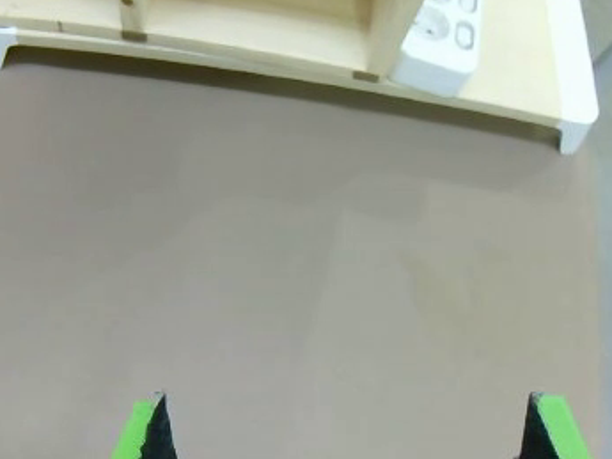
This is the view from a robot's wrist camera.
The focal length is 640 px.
Compute the depth of the point at 318,236 in camera coordinates. Tell me briefly.
Close to 52.0 cm.

How far is the point at 135,241 from me, looking through this camera? Answer in a sentence.
I'd estimate 49.4 cm.

Which is the more faraway one, the point at 227,256 or the point at 18,443? Answer in a sentence.
It's the point at 227,256.

How far back from the lens is the point at 458,123? Answer in a sentence.
That's 57.9 cm.

Work out how far the point at 362,426 is from the camera's viewpoint. Tell me briefly.
About 47.3 cm from the camera.

Measure the point at 362,426 to the point at 227,256, straight line. Tell me briefly.
About 16.8 cm apart.

At what distance from the camera does the point at 313,186 appear? Tell me briefly.
Somewhere near 53.3 cm.

